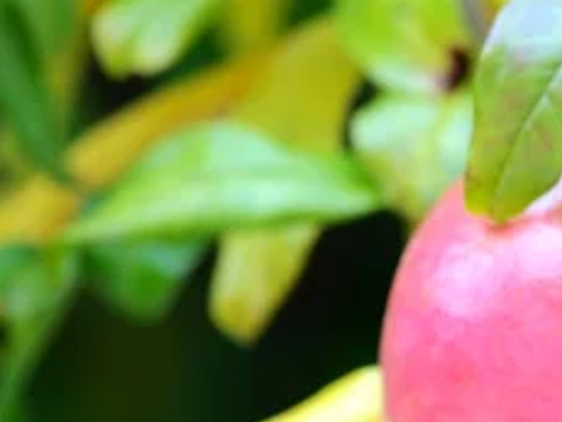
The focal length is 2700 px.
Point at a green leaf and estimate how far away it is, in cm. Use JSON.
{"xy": [226, 189], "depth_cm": 44.8}
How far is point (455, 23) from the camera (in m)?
0.471
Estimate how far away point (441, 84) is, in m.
0.470
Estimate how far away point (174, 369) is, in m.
0.667
